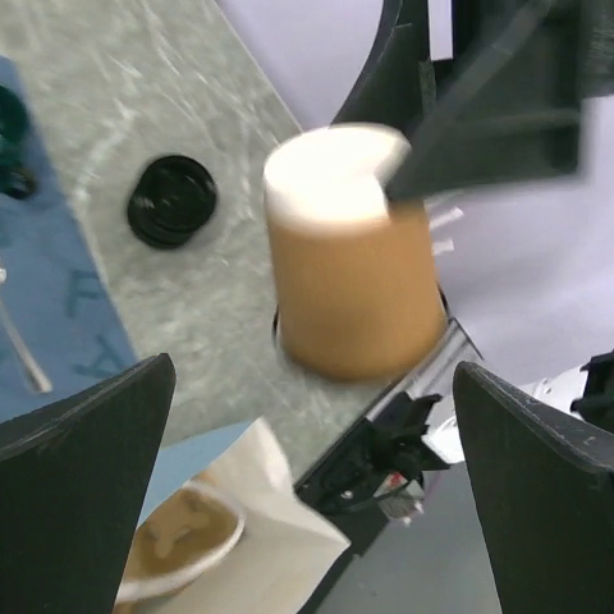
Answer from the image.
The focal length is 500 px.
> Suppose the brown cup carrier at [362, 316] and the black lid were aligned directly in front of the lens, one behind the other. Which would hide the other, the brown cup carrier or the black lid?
the brown cup carrier
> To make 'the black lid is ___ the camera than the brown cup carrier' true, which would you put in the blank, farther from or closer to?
farther from
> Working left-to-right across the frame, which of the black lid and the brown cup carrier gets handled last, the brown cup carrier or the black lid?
the brown cup carrier
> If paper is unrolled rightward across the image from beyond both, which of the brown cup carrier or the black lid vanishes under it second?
the brown cup carrier
